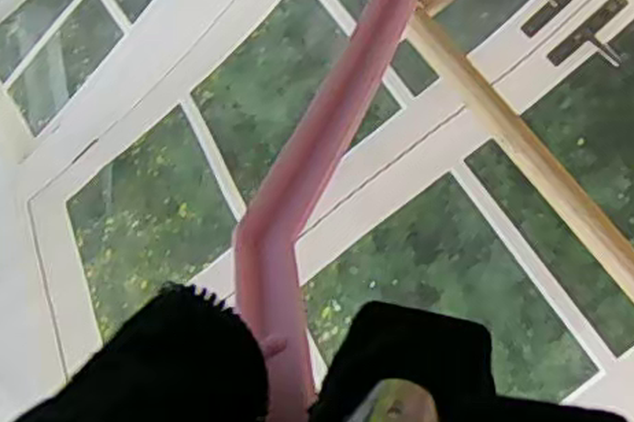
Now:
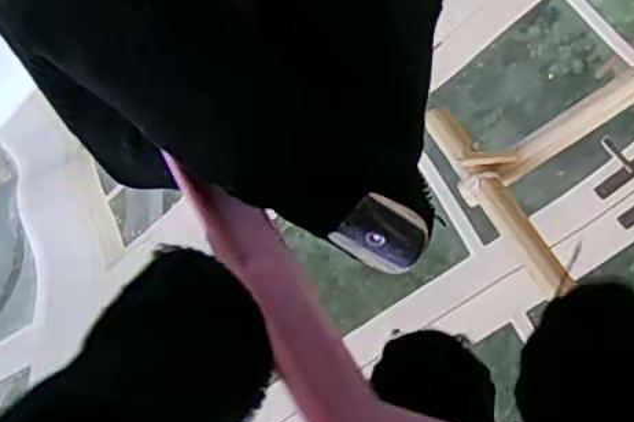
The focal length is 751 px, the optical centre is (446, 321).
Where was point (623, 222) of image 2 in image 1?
[552, 59]
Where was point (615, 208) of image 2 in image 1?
[543, 46]
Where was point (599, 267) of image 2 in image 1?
[532, 107]
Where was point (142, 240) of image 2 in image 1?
[52, 128]
